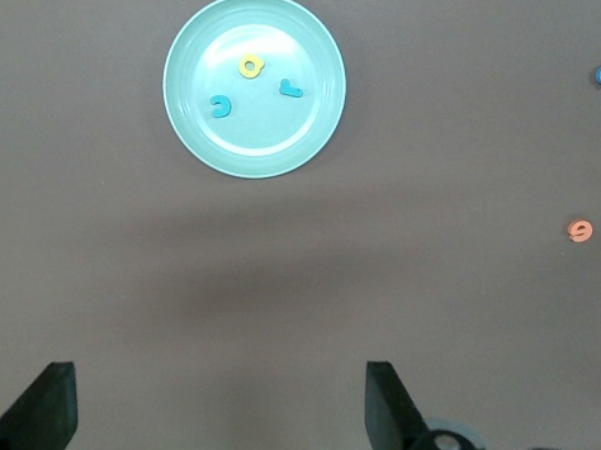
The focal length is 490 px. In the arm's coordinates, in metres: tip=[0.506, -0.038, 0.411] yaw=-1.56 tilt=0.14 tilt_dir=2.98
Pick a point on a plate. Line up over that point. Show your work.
Plate: pixel (254, 79)
Spot straight below the gripper: (252, 163)
Offset right in the image: about 0.004 m
Offset up in the image: about 0.093 m
Image right, in the arm's axes = (cos(yaw), sin(yaw)) = (cos(-1.56), sin(-1.56)) = (0.011, -1.000)
Image up, in the arm's axes = (-sin(yaw), cos(yaw)) = (1.000, 0.011)
Move = offset right * image right + offset up * image up = 0.004 * (0.011, -1.000) + 0.093 * (1.000, 0.011) = (0.093, -0.003) m
New position = tip + move = (0.506, -0.038) + (0.093, -0.003) = (0.599, -0.041) m
Distance to move = sqrt(0.093^2 + (-0.003)^2) = 0.093 m
Lined up to begin with (within 0.02 m)? 0.093 >= 0.02, so no
